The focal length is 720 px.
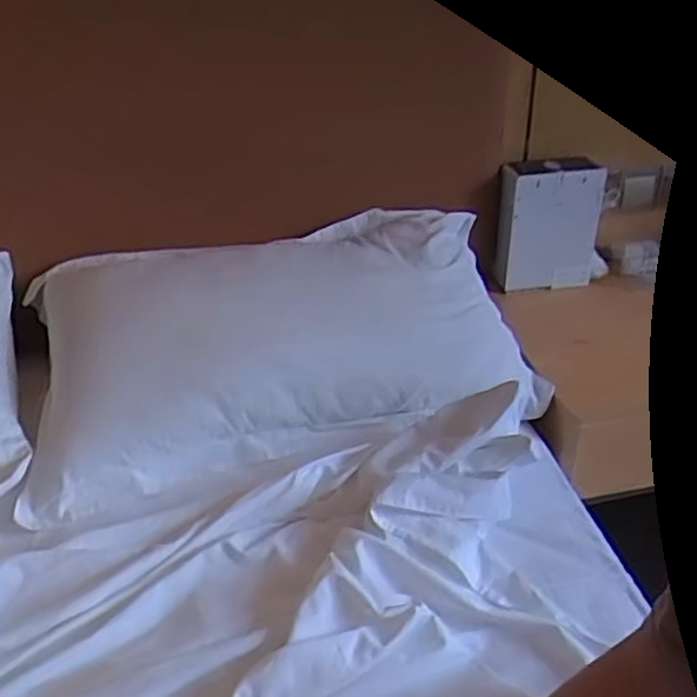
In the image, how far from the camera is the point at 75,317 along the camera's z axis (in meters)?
1.230

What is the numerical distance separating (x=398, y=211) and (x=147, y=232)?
0.429 m

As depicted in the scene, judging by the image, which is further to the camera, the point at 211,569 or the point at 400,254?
the point at 400,254

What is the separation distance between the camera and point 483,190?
4.275 feet

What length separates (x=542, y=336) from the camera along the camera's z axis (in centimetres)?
137.4

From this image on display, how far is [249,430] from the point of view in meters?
1.040

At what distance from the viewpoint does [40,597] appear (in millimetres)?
803

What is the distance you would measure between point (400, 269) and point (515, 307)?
319mm

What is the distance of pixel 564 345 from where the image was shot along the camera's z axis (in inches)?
53.98

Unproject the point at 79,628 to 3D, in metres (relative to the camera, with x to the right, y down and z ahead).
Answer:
(-0.293, 0.305, 0.785)

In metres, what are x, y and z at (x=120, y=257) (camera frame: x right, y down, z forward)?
(-0.377, -0.151, 1.193)

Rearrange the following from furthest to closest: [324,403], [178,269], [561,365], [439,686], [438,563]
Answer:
[561,365] → [178,269] → [324,403] → [438,563] → [439,686]

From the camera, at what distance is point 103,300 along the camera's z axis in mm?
1227

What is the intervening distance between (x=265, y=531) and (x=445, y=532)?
8.85 inches

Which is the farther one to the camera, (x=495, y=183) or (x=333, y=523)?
(x=495, y=183)

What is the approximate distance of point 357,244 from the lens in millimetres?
1194

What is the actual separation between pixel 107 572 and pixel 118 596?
1.41 inches

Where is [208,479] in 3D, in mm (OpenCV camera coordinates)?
(-188, 177, 972)

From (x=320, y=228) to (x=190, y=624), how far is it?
70.0cm

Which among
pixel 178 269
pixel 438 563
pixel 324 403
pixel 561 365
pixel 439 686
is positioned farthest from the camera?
pixel 561 365

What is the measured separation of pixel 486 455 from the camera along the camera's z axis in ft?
3.038

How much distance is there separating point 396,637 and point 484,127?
0.848 meters

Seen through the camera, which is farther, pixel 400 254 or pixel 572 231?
pixel 572 231
